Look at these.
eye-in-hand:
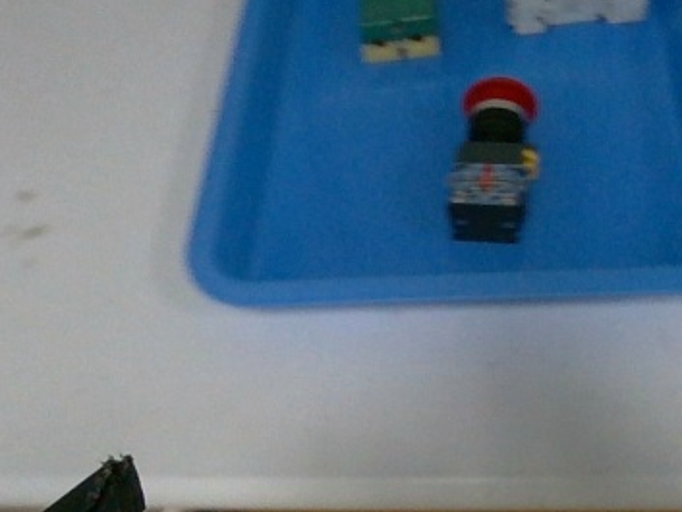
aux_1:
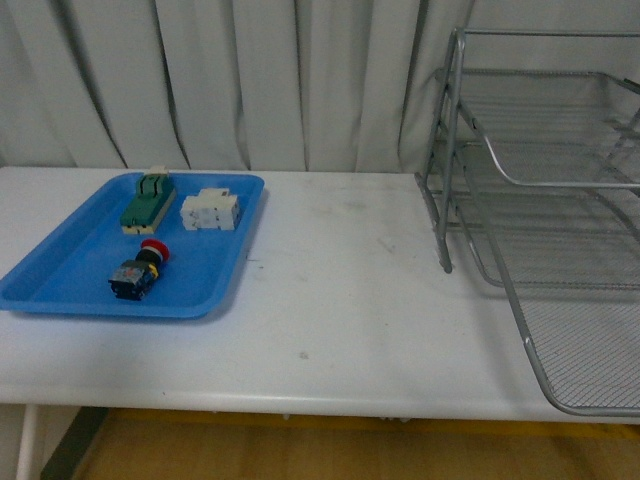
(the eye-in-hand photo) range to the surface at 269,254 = 404 mm
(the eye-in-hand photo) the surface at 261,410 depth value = 352 mm
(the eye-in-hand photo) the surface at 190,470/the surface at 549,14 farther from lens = the surface at 549,14
